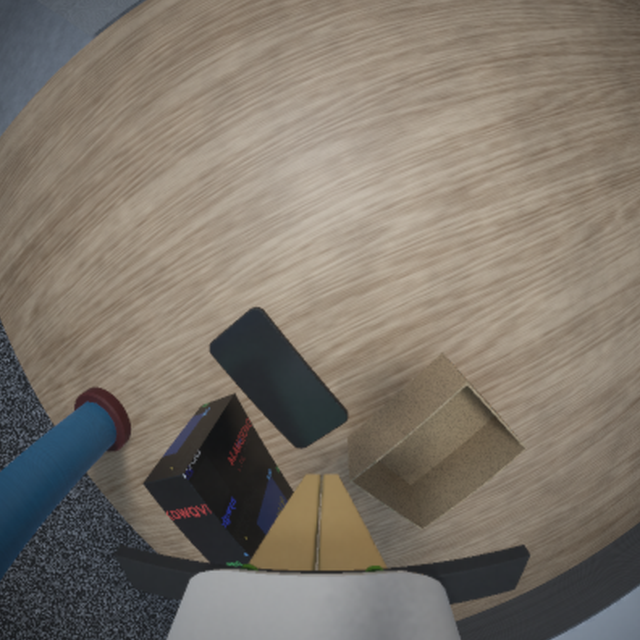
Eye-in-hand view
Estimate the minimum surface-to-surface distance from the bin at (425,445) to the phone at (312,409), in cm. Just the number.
2
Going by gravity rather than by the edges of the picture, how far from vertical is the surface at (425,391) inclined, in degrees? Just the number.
0
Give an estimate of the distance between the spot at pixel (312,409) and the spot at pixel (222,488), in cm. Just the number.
13
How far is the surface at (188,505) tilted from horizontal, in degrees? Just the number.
0
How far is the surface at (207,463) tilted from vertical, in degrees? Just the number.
0
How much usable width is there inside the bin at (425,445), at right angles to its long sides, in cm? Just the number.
11
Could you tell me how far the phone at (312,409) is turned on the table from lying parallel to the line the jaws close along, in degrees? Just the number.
54
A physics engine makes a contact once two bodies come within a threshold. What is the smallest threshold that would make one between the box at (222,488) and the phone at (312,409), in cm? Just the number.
1
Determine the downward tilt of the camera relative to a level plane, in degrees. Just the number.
76
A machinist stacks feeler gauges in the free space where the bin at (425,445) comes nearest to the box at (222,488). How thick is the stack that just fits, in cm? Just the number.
10
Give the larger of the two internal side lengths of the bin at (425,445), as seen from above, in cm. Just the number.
14
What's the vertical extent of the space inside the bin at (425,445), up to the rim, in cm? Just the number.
8
